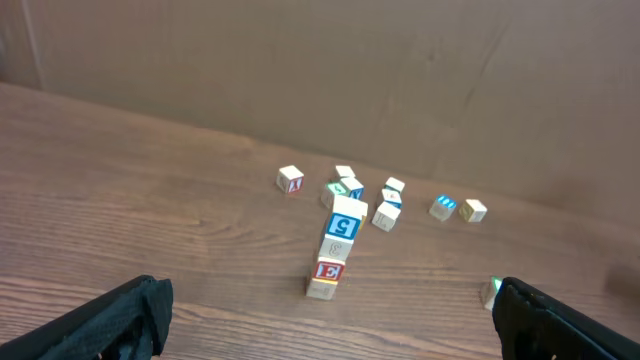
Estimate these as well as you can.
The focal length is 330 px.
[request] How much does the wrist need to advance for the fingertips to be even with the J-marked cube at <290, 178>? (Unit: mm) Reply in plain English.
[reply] In the gripper's forward direction, the gap from the tips to the J-marked cube at <290, 178> measures 384 mm.
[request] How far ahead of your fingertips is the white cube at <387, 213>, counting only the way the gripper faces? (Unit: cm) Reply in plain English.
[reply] Measured along the approach axis, the fingertips are short of the white cube at <387, 213> by 35.2 cm.
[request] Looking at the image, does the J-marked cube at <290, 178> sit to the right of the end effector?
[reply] nope
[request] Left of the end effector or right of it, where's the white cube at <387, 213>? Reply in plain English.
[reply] With respect to the fingers, the white cube at <387, 213> is located on the right.
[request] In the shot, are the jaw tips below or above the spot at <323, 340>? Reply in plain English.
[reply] The jaw tips appear above the spot at <323, 340> in the shot.
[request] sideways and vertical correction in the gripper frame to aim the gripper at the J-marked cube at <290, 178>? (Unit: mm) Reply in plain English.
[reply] The alignment correction needed for the J-marked cube at <290, 178> in the gripper's own frame is 49 mm left and 147 mm down.
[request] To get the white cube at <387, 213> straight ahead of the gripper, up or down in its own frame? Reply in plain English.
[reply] In the gripper frame, pointing straight at the white cube at <387, 213> requires the gripper to move down.
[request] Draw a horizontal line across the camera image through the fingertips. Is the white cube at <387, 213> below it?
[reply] Nope.
